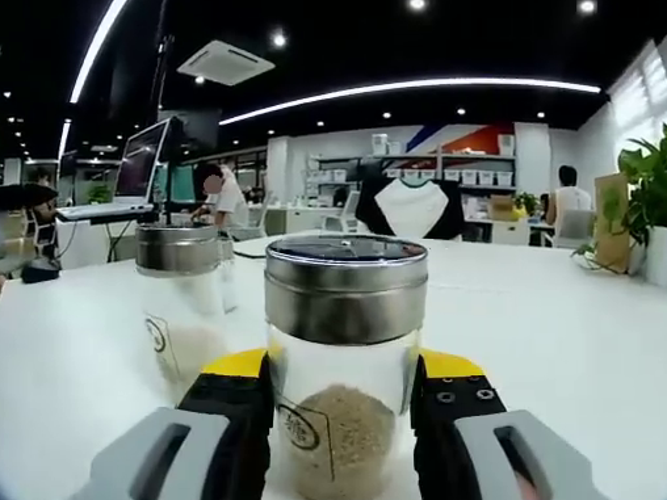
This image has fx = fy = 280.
**How far off is pixel (453, 163) from whoever took this picture? Answer in cm.**
453.6

**Now determine: pixel (201, 417) or pixel (430, 201), which is farther from the camera?**
pixel (430, 201)

**Which is closest to the camera between pixel (275, 181) and pixel (516, 227)?**
pixel (516, 227)

**From this vantage point, how far off is pixel (428, 222)? Answer in cm.**
111.2

**What's the camera's distance to pixel (217, 315)? Answer in cm.**
15.1

**How much is the distance from pixel (430, 201) to pixel (217, 315)? Answer in cm.**
112.0

